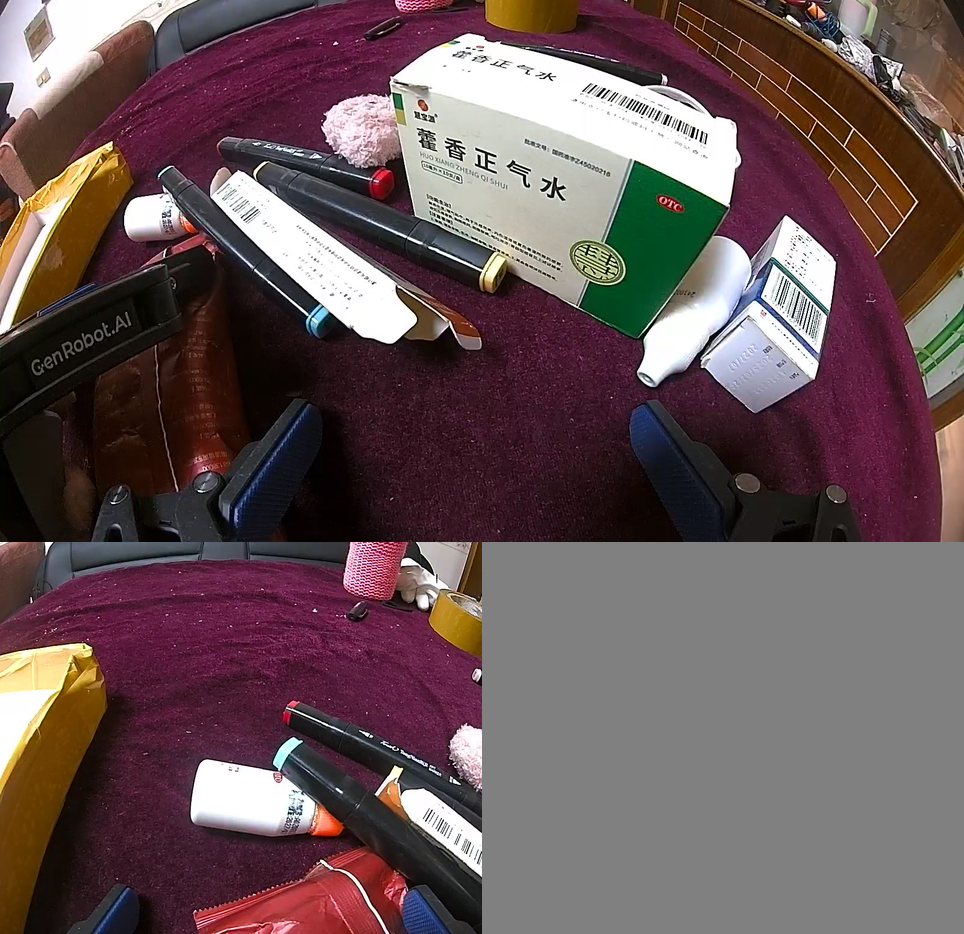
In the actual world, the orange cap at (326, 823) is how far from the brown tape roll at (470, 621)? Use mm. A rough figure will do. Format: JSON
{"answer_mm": 350}
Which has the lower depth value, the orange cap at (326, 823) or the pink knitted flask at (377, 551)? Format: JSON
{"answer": "orange cap"}
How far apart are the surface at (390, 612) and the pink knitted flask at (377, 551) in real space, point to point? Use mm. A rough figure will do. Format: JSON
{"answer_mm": 94}
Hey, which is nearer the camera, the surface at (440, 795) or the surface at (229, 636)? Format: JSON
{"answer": "surface at (440, 795)"}
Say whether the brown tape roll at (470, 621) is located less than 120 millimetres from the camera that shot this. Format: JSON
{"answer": false}
